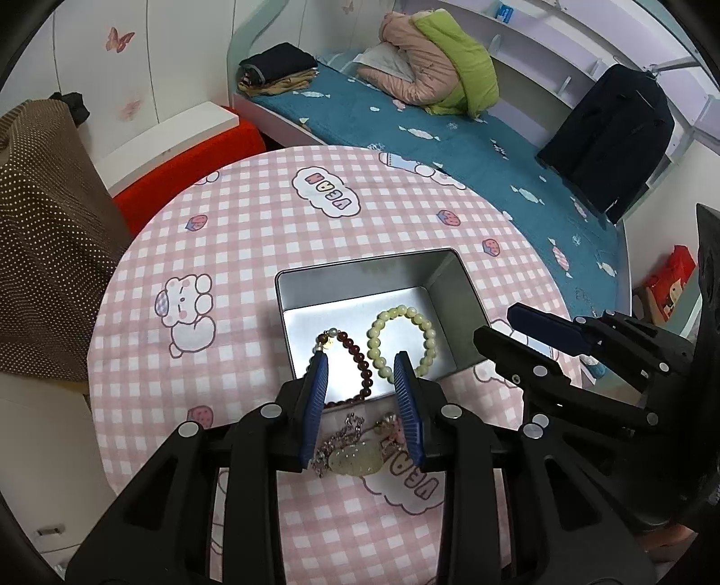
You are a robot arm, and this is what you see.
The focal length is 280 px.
Estimate the camera's range to the surface at 381,69. A rough figure will do. Write numbers in words. one hundred three centimetres
For this photo, is the surface at 220,334 or the surface at 515,160 closer to the camera? the surface at 220,334
How far into the scene is the surface at 453,262, counting from the camera? A rough figure will do. Write numbers in words. twenty-two centimetres
